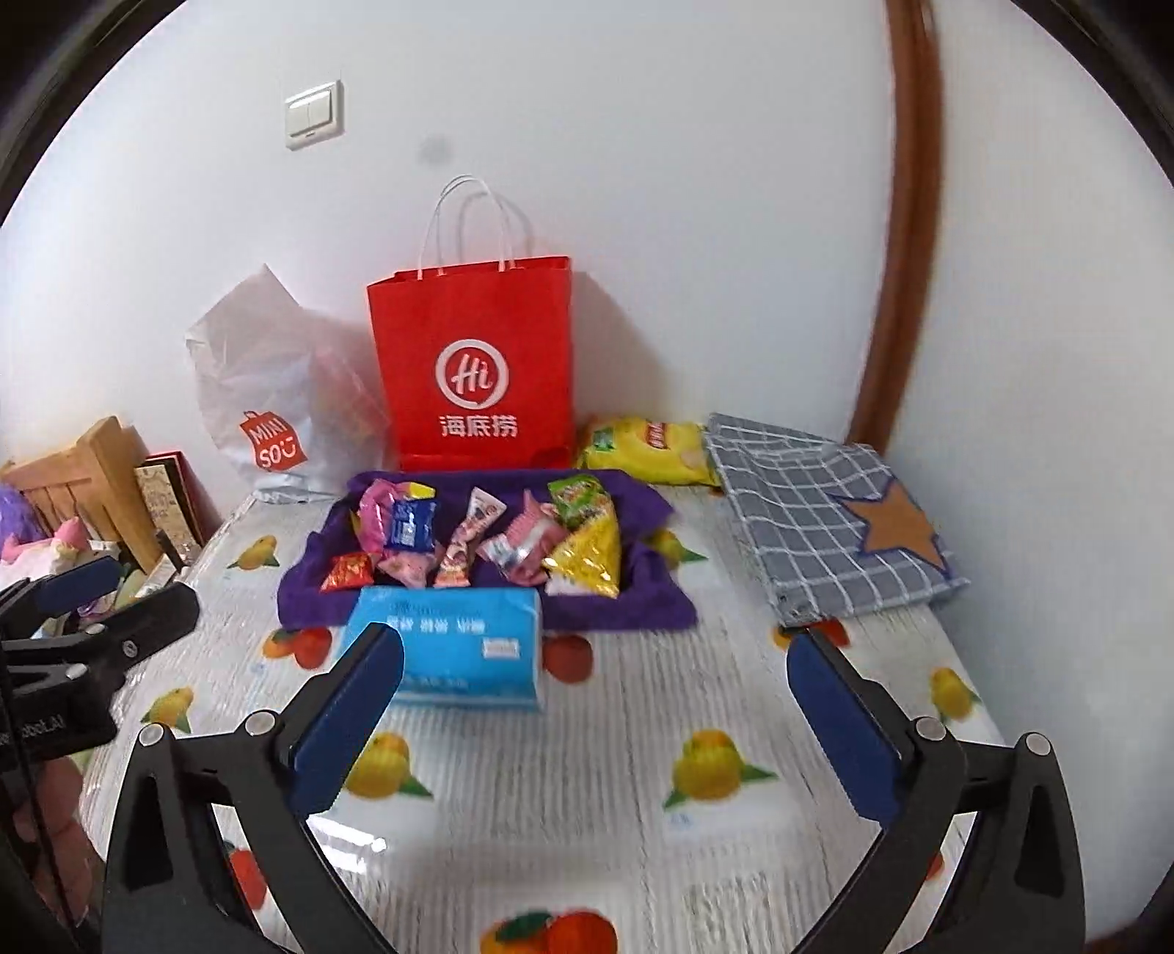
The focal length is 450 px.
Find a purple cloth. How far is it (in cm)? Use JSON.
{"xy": [650, 601], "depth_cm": 37.9}
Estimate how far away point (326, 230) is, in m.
0.438
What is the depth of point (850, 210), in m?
0.450
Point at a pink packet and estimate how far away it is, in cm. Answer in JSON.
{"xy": [486, 508], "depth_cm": 48.3}
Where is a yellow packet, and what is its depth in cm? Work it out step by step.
Location: (585, 558)
Edges: (558, 545), (621, 548)
Apparent size = sqrt((621 - 558)^2 + (548 - 545)^2) = 63 px
Real size: about 5.6 cm
Depth = focal length * real size / apparent size = 450 * 5.6 / 63 = 40.0 cm
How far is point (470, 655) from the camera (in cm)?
29.7
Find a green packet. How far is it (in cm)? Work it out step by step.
Location: (580, 494)
Edges: (557, 510), (599, 482)
Apparent size = sqrt((599 - 557)^2 + (510 - 482)^2) = 50 px
Real size: about 5.2 cm
Depth = focal length * real size / apparent size = 450 * 5.2 / 50 = 46.8 cm
